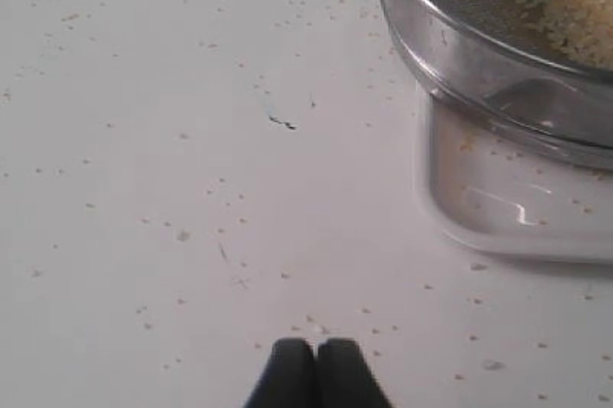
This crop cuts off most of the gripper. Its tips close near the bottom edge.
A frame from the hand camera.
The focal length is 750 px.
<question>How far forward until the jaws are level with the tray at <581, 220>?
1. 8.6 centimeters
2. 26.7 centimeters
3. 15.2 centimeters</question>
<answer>3. 15.2 centimeters</answer>
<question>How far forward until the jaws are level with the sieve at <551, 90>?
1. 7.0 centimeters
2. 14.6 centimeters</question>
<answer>2. 14.6 centimeters</answer>
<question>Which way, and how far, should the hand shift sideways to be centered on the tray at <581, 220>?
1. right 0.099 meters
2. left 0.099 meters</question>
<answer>1. right 0.099 meters</answer>
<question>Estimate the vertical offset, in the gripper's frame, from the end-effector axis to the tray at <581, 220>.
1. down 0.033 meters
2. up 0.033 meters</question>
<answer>1. down 0.033 meters</answer>
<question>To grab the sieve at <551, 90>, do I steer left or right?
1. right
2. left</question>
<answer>1. right</answer>
